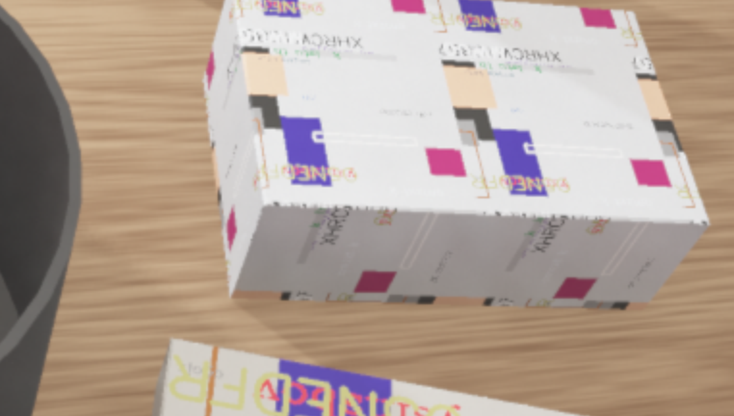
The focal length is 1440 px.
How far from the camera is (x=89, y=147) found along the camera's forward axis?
0.47m

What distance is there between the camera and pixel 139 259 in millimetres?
447

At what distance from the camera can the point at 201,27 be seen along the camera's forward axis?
517 mm

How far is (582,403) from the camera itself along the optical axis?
0.46m

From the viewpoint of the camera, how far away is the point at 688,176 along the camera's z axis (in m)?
0.47

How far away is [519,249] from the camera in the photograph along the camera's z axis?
0.45 m

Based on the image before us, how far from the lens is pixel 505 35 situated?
1.583 ft

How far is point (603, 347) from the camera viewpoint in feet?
1.57
